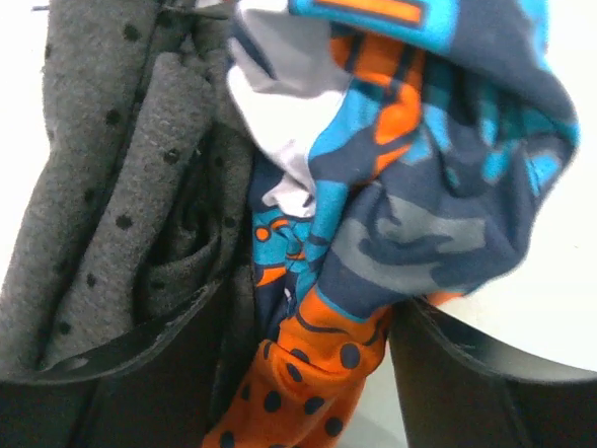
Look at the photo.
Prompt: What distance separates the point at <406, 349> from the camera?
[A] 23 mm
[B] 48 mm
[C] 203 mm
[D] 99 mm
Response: D

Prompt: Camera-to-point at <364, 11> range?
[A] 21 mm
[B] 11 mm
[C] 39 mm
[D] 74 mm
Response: D

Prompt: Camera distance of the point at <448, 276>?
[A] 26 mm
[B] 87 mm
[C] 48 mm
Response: B

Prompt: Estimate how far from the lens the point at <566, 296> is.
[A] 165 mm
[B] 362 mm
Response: A

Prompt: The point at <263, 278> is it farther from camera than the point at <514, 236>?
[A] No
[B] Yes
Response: B

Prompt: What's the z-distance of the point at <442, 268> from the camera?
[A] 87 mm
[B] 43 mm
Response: A

